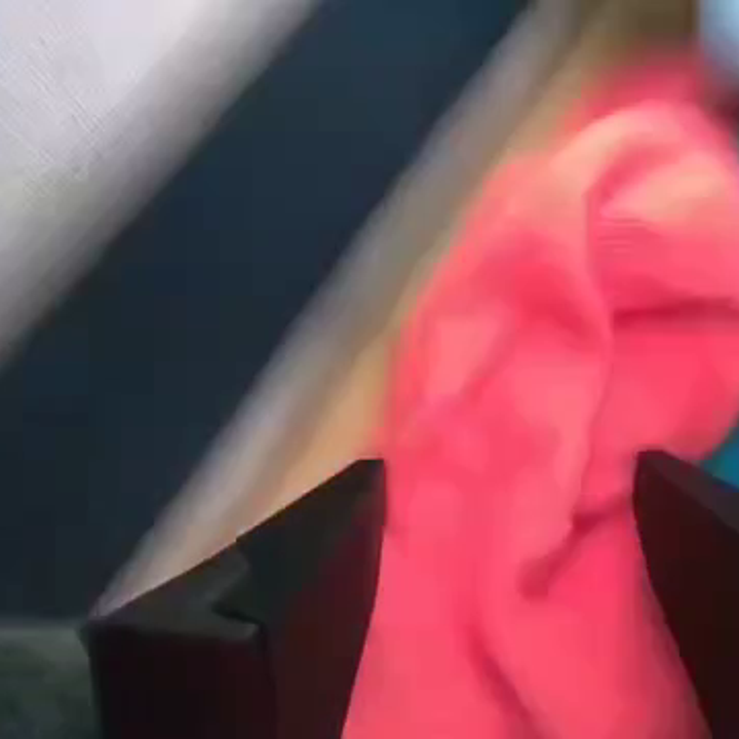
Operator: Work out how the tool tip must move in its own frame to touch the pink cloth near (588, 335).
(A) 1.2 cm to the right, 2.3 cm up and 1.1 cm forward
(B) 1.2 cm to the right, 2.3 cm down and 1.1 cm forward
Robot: (A) 1.2 cm to the right, 2.3 cm up and 1.1 cm forward
